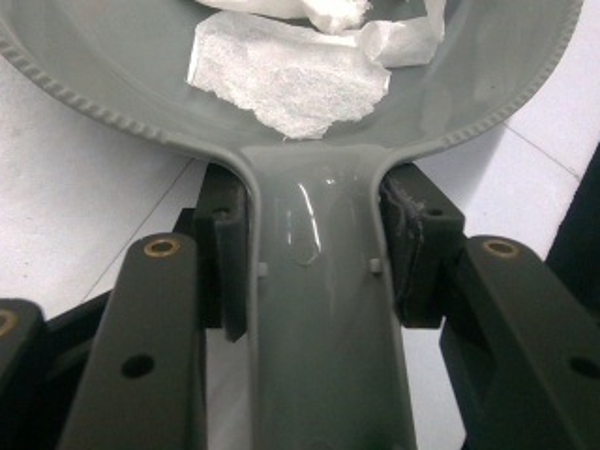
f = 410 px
Of the two, the spot at (302, 347) and the scraps seen at (287, 81), the one nearest the camera is the spot at (302, 347).
The spot at (308, 105) lies at roughly 10.8cm from the camera.
Looking through the camera, the spot at (368, 85) is about 11.1cm away.
In camera coordinates, the spot at (329, 119) has a depth of 10.8cm.
The distance from the spot at (308, 105) to the scraps seen at (287, 81) is 0.8cm.
In the comparison between the spot at (458, 287) and the spot at (501, 104), the closer to the camera is the spot at (458, 287).
